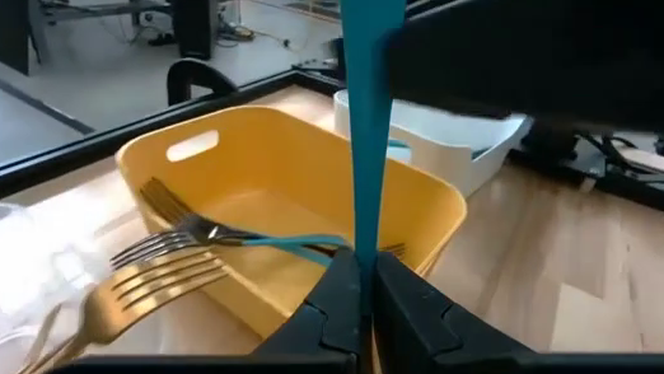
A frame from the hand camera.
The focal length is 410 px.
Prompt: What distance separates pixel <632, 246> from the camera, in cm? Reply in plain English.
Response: The z-distance from the camera to pixel <632, 246> is 38.8 cm.

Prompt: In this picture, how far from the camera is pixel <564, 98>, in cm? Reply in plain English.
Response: Pixel <564, 98> has a depth from the camera of 8.8 cm.

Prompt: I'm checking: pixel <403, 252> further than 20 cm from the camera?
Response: Yep

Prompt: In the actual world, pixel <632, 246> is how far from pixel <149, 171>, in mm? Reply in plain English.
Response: Pixel <632, 246> and pixel <149, 171> are 431 mm apart.

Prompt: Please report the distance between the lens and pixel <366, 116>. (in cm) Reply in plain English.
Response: From the viewpoint of this photo, pixel <366, 116> is 8.3 cm away.

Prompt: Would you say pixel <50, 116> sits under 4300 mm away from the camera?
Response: Yep

